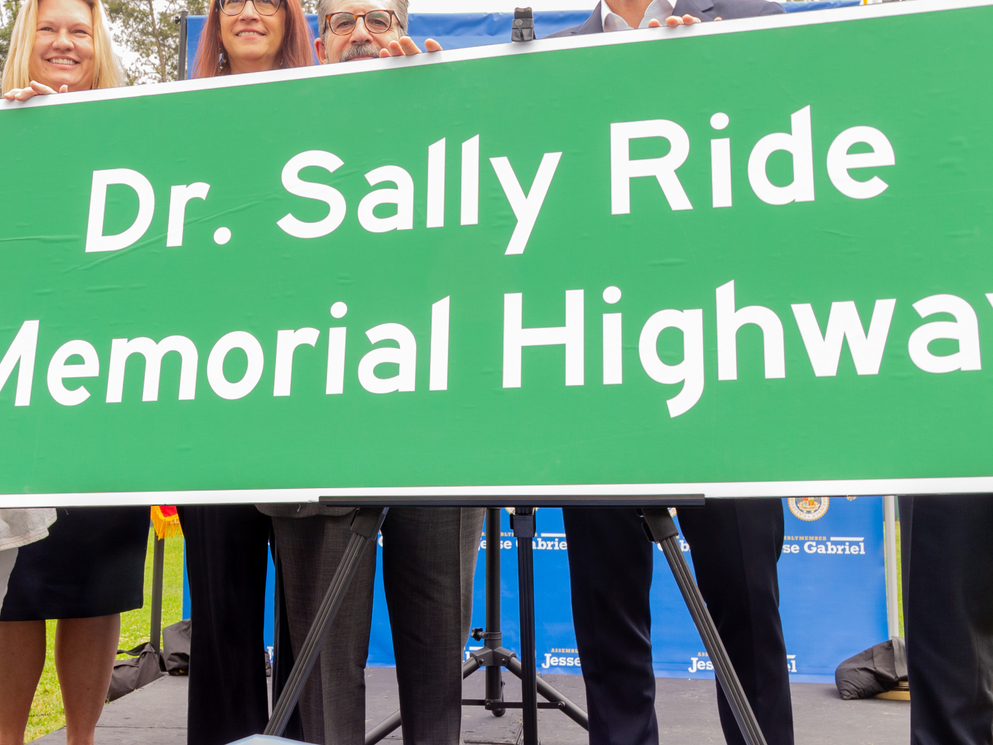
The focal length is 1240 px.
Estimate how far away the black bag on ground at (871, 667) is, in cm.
471.5
